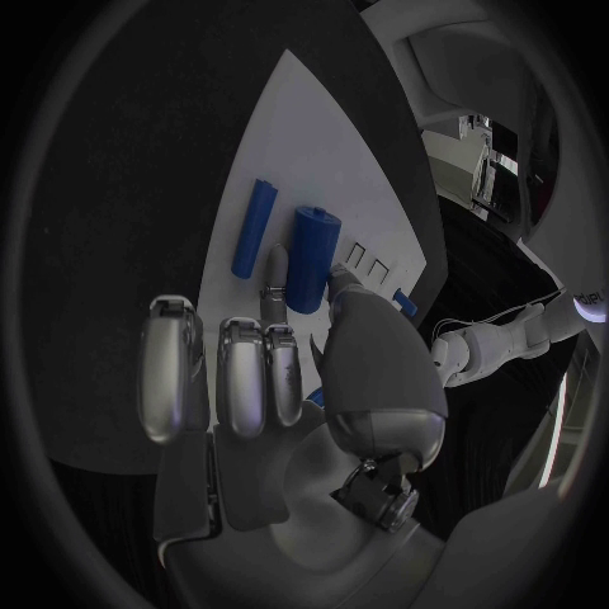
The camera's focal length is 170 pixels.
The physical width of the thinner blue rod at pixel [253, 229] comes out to 14 mm.
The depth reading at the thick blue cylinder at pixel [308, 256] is 114 mm.
